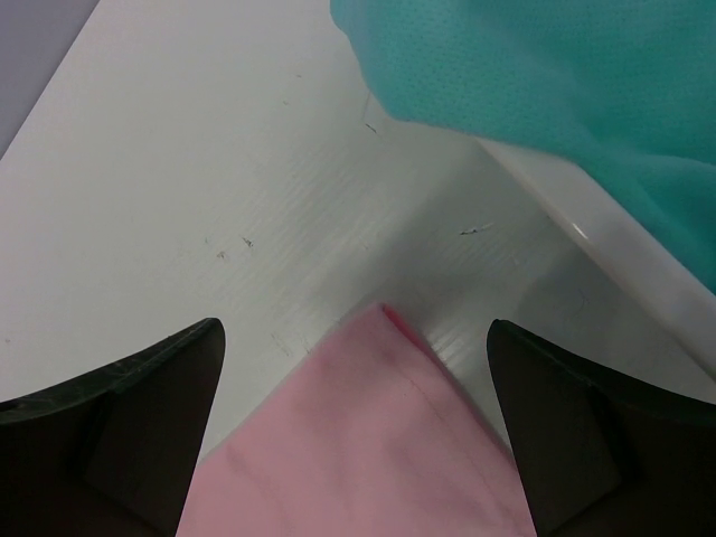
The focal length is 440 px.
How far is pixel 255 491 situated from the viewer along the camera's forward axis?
0.21m

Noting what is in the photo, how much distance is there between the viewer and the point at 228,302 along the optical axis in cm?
21.7

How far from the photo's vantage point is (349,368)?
19.4 cm

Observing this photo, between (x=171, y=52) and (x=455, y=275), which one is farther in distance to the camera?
(x=171, y=52)

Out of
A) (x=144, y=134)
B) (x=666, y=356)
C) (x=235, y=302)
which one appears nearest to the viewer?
(x=666, y=356)

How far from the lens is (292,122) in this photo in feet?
0.67

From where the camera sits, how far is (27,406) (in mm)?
75

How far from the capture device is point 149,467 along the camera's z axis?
0.320ft

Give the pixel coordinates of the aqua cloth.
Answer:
[537, 101]

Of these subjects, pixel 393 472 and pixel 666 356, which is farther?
pixel 393 472

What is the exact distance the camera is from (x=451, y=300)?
177 mm

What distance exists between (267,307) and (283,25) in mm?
133

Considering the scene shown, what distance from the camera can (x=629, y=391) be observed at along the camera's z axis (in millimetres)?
81

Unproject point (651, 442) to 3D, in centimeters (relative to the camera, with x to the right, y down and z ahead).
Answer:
(4.4, 2.6, 6.4)

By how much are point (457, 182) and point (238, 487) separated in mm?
178

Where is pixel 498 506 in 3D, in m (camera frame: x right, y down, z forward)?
(0.056, 0.094, 0.171)

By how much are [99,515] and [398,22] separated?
0.12m

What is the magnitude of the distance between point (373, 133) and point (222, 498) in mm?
192
